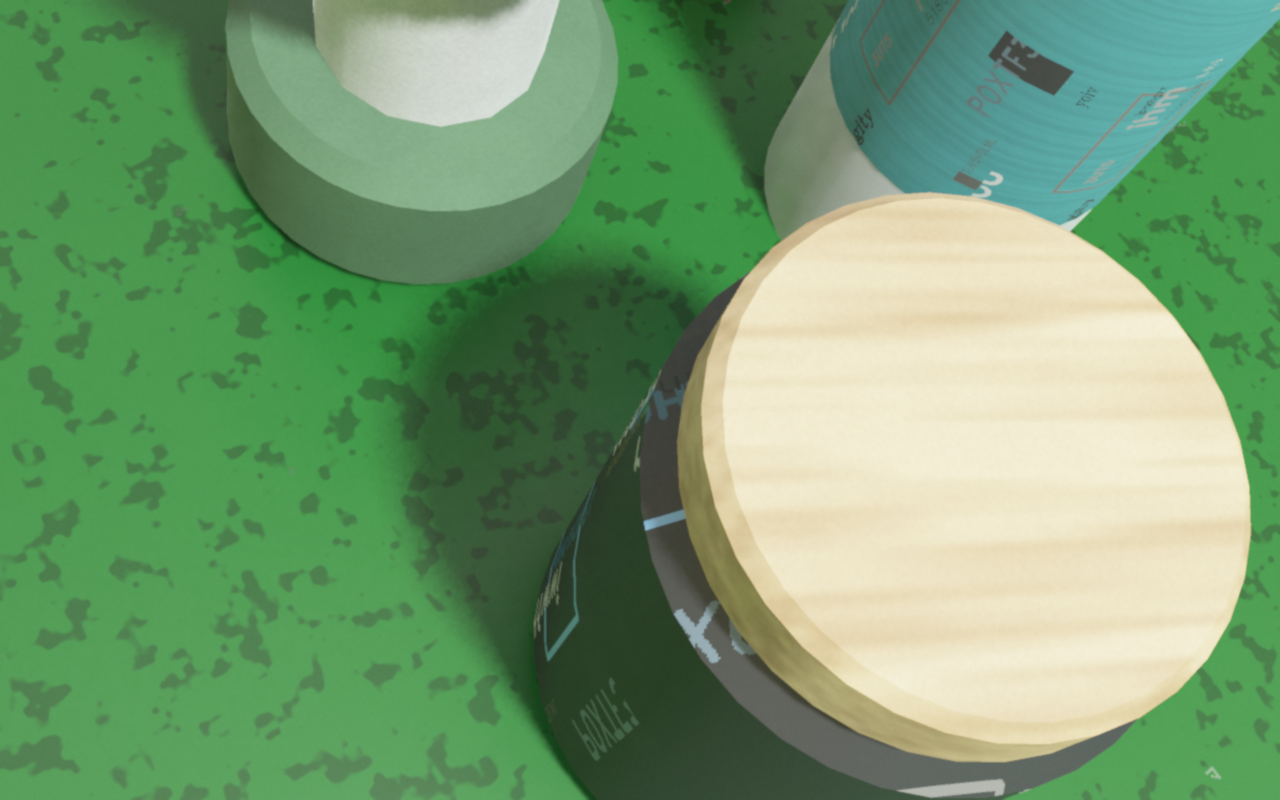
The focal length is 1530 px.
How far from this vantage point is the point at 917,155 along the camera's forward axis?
0.867 feet

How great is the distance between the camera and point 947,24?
0.791ft

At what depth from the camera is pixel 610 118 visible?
1.028ft

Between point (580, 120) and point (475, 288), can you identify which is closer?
point (580, 120)

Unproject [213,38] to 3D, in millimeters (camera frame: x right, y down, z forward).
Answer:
(-83, -71, 299)

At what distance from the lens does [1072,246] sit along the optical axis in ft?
0.641

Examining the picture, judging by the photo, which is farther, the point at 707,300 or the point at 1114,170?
the point at 707,300

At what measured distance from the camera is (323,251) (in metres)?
0.279

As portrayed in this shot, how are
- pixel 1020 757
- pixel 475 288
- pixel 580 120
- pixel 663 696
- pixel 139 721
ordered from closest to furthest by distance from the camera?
pixel 1020 757 < pixel 663 696 < pixel 139 721 < pixel 580 120 < pixel 475 288

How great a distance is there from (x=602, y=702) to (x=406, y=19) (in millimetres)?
108

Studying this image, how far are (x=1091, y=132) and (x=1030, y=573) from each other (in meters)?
0.098

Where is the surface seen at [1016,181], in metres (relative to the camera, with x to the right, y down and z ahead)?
(0.064, -0.037, 0.260)

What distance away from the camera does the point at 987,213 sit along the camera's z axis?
19.4 cm

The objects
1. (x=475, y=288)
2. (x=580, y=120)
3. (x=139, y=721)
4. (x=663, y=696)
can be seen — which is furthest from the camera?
(x=475, y=288)

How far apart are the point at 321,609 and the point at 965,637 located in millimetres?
128

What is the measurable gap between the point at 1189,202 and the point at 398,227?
0.595ft

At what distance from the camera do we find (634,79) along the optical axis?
31.9 centimetres

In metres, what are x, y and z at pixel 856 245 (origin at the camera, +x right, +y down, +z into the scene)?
(0.027, -0.019, 0.188)

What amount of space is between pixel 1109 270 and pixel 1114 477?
0.094 feet

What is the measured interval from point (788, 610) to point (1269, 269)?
0.217 meters

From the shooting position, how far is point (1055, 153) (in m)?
0.251

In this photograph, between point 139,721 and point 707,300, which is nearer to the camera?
point 139,721

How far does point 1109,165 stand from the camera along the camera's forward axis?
25.8 centimetres
